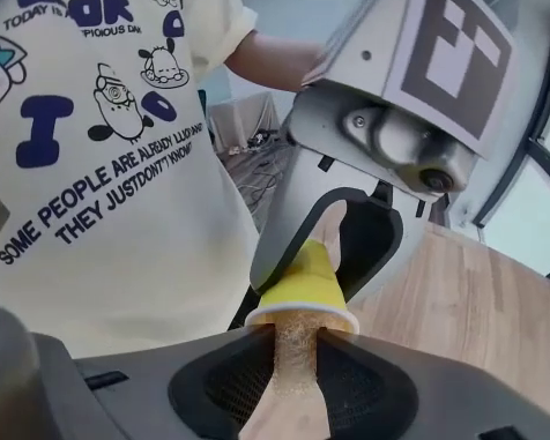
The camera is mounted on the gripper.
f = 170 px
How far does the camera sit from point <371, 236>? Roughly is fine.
roughly 127 mm

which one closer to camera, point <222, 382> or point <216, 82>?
point <222, 382>

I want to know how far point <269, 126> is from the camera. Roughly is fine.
roughly 2495 mm

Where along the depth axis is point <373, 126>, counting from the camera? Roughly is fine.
roughly 81 mm

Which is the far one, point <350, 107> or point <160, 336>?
point <160, 336>

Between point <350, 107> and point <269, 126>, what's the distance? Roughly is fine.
roughly 2760 mm

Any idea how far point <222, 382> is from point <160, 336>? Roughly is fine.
roughly 118 mm

